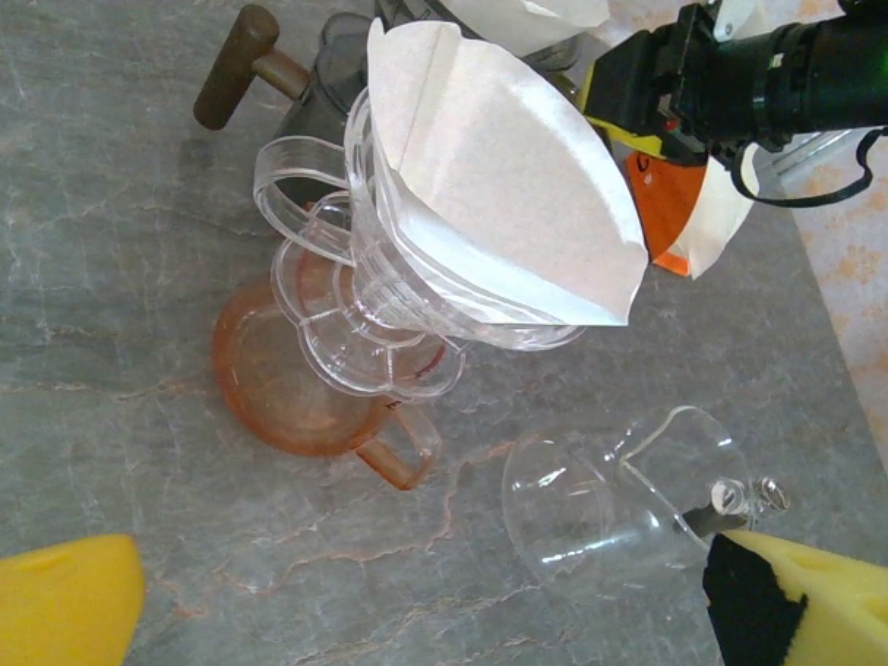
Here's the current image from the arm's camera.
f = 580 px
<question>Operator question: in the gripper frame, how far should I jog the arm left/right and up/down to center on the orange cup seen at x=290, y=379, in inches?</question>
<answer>In the gripper frame, pointing the fingers straight at the orange cup seen at x=290, y=379 calls for a shift of 2.8 in left and 2.9 in down.</answer>
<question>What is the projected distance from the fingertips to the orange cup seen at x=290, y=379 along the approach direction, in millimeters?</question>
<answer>199 mm or so.</answer>
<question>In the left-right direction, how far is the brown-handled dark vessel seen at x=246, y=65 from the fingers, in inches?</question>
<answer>3.4 in left, more or less.</answer>
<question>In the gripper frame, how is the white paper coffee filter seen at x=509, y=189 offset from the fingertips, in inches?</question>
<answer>You'd move 1.0 in right, 1.6 in up and 4.4 in forward.</answer>
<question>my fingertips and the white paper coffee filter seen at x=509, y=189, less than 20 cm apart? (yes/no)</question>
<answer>Yes.</answer>
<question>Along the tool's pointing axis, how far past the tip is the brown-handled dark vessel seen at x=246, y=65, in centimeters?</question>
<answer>Still 24.4 cm.</answer>
